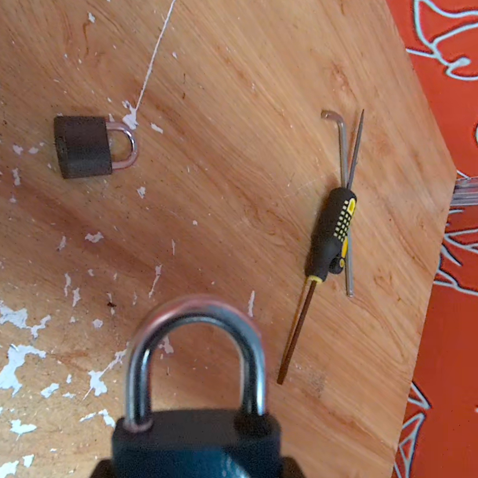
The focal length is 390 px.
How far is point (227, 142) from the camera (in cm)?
31.4
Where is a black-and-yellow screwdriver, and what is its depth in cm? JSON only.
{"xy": [328, 254], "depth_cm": 38.1}
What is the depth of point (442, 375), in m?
0.622
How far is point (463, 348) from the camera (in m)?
0.620
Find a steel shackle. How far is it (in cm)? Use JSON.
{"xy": [196, 307], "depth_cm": 8.0}
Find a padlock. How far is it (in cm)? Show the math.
Pixel: (196, 462)
Edge pixels: (112, 448), (279, 444)
Size in pixels = sqrt((279 - 112)**2 + (448 - 444)**2) = 167 px
Actual size ~ 3.5 cm
Distance from the camera = focal length * actual size / size in pixels = 390 * 3.5 / 167 = 8.2 cm
